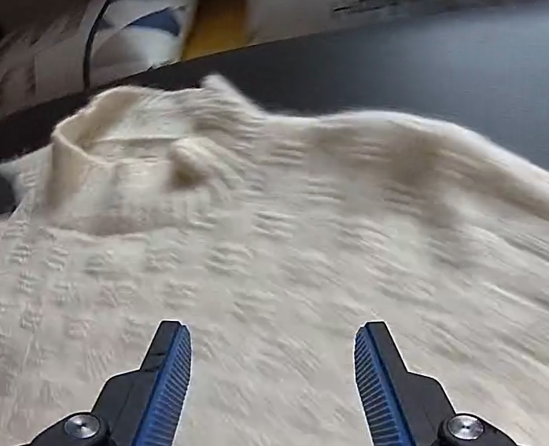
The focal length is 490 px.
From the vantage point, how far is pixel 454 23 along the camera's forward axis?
0.27 meters

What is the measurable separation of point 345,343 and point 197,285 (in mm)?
76

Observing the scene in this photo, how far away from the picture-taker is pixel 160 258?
0.23m

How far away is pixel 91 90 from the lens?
0.38m

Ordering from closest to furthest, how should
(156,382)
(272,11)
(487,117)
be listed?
(156,382)
(487,117)
(272,11)

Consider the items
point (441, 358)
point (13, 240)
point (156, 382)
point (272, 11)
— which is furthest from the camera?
point (272, 11)

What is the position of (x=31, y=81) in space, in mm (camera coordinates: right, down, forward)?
(-379, -219, 666)

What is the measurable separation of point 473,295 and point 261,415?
9.2 cm

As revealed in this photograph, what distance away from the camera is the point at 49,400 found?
0.21m

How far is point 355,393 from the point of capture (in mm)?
168

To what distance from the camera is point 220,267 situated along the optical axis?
22.0 centimetres

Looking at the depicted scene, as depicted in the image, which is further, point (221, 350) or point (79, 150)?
point (79, 150)

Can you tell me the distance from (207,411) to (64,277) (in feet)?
0.40

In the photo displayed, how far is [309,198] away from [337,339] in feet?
0.23

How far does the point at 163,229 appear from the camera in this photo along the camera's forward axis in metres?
0.24

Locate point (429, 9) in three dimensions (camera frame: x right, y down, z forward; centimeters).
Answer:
(18.1, -24.4, 50.1)

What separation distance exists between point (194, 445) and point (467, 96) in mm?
212

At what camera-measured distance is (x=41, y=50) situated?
0.68 m

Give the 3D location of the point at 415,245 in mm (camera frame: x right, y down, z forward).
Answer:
(57, 9, 190)

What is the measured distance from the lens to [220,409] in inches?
7.16

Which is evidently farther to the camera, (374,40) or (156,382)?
(374,40)

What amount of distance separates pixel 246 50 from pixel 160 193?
138mm

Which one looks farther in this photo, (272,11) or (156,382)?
(272,11)
